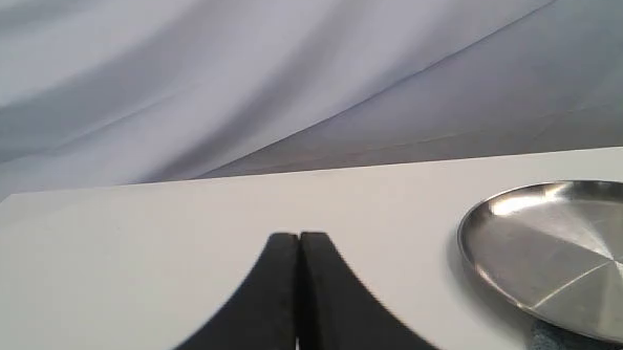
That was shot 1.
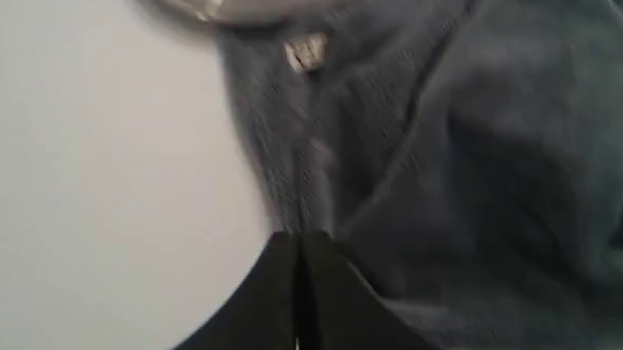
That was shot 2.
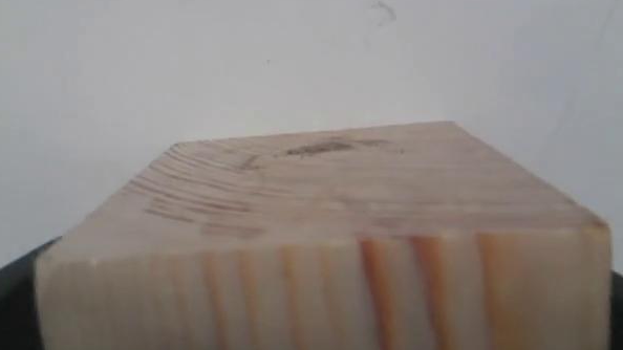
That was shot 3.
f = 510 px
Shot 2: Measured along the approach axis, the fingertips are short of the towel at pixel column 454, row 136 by 7.0 in.
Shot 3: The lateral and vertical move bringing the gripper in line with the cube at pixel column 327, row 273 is 0.1 in to the right and 1.2 in up.
